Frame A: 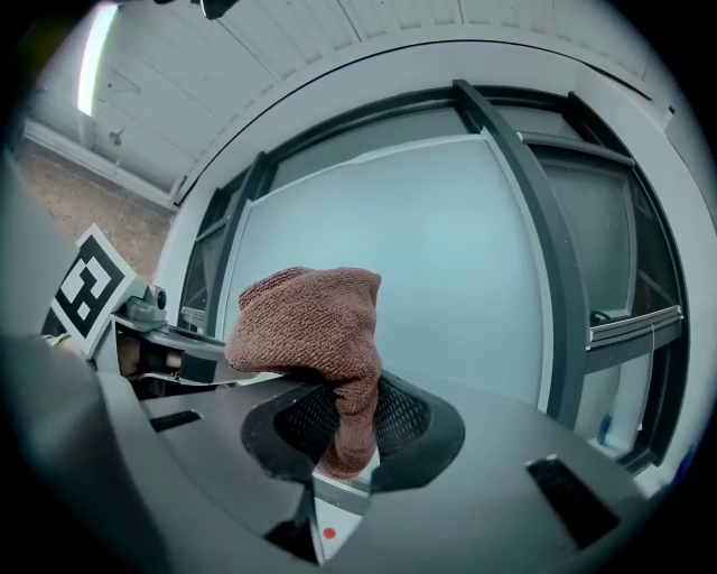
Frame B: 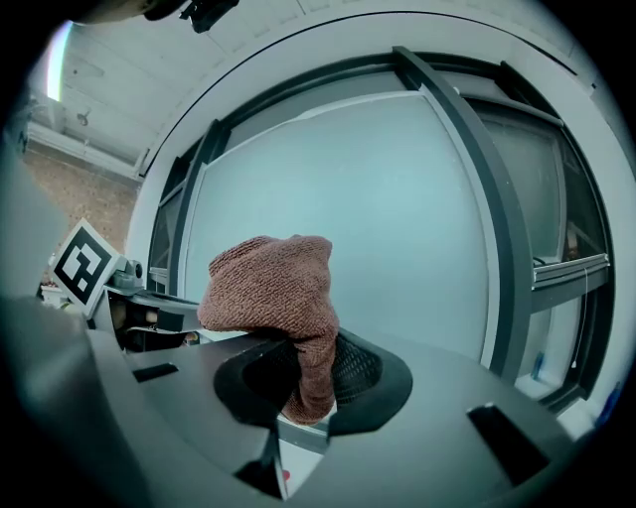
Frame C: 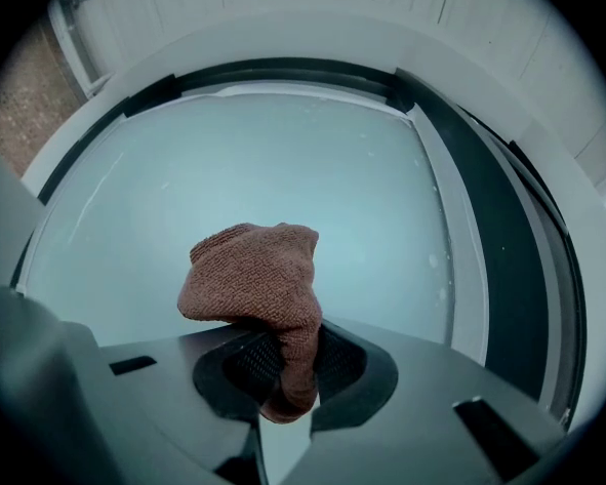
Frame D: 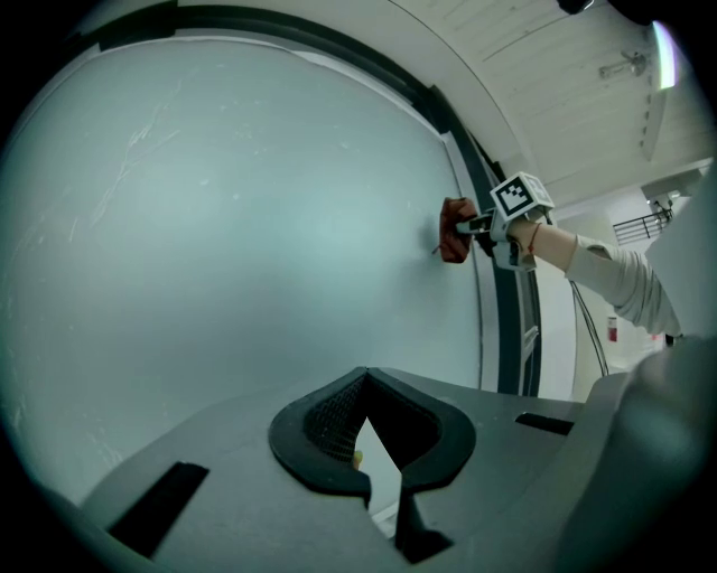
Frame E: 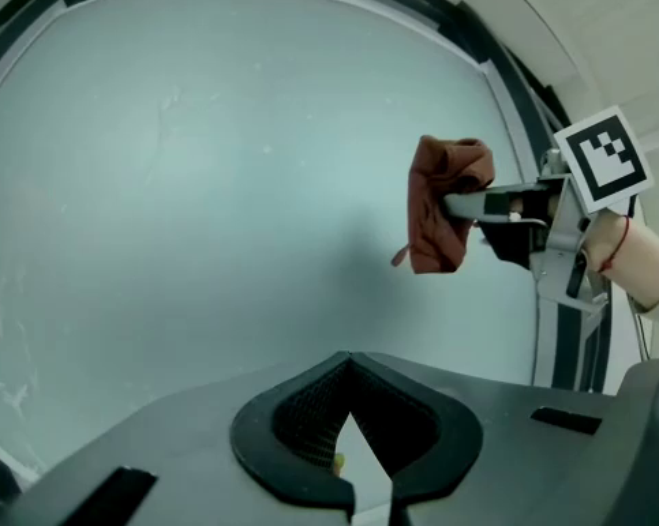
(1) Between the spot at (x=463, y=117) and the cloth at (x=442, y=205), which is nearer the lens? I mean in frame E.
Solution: cloth at (x=442, y=205)
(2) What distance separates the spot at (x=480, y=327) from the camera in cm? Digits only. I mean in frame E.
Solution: 31.4
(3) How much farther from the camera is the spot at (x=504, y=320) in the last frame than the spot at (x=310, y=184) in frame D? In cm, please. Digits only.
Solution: 11.8
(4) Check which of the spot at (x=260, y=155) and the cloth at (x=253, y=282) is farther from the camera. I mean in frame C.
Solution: spot at (x=260, y=155)
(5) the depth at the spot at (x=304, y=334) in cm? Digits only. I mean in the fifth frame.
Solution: 23.4
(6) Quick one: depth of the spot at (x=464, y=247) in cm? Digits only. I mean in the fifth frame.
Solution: 19.7
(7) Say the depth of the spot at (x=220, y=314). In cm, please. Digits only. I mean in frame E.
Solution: 21.3
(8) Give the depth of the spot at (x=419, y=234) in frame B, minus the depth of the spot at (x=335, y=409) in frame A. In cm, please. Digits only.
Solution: 32.4
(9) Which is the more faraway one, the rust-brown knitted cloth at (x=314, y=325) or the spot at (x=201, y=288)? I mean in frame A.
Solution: spot at (x=201, y=288)
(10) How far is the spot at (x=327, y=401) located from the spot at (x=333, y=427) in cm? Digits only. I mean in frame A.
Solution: 2.5
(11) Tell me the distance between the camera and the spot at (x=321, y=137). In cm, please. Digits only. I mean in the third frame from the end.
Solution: 25.7
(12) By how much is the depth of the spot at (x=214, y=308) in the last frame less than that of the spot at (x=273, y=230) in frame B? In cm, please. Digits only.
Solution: 39.8
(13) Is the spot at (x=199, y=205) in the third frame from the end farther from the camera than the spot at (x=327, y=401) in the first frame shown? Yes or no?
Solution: yes
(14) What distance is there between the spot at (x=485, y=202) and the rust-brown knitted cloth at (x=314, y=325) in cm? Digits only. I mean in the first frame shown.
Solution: 72.5
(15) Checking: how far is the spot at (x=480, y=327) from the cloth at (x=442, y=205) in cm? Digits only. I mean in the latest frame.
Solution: 26.9
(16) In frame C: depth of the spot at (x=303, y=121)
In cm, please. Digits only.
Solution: 28.4
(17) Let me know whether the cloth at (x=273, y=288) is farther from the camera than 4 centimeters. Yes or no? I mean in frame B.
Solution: yes
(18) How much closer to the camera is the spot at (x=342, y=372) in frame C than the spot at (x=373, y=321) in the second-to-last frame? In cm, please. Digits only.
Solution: 17.5
